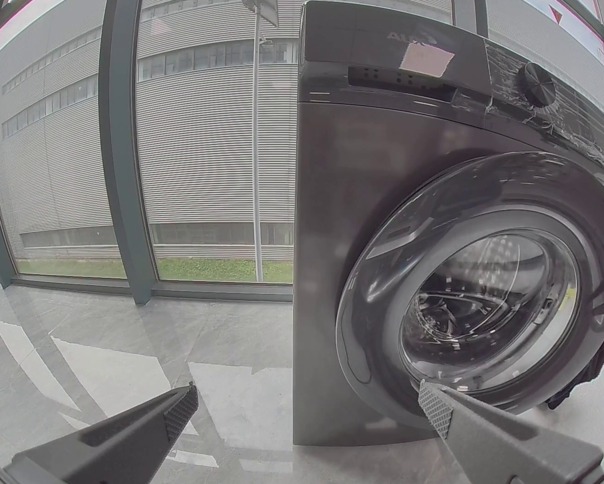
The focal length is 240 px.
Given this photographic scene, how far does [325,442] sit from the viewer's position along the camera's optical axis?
46.7cm

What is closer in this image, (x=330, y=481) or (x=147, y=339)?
(x=330, y=481)

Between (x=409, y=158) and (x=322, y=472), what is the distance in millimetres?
674

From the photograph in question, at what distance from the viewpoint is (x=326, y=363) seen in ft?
1.178

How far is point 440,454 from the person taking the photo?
17.03 inches

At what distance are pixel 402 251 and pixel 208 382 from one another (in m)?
0.735

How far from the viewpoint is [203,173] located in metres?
0.996

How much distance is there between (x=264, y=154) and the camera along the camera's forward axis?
97.1cm

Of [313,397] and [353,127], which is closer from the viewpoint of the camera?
[353,127]

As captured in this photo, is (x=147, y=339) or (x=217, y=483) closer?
(x=217, y=483)

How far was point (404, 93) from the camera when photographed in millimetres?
224

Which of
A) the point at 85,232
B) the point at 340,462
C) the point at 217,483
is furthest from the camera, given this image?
the point at 85,232

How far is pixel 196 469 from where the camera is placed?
40.0 centimetres

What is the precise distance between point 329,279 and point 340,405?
0.292 m

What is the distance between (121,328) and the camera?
872 millimetres

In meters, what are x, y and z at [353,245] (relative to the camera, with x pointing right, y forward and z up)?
(0.063, 0.289, -0.004)

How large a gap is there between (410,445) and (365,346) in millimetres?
476

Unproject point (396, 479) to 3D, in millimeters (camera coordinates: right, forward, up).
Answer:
(232, 389, -570)

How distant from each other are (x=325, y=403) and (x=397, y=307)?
0.266 m

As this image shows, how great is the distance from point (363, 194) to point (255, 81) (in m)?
0.882

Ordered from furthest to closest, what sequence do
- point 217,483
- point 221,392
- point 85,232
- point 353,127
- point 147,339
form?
point 85,232 → point 147,339 → point 221,392 → point 217,483 → point 353,127

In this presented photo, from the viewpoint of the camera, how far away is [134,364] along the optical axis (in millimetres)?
695

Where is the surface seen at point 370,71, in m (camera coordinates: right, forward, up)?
(0.069, 0.215, 0.176)
